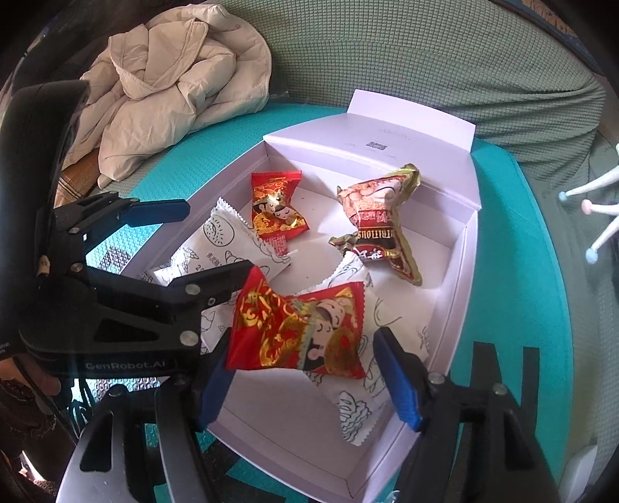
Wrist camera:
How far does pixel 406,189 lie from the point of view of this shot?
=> Estimated at 16 centimeters.
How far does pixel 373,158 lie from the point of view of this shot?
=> Estimated at 19 centimeters.
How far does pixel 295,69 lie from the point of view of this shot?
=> Estimated at 36 centimeters.
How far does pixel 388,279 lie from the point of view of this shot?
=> Estimated at 19 centimeters.
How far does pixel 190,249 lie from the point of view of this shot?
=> Estimated at 16 centimeters.
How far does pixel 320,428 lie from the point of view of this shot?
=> Estimated at 13 centimeters.
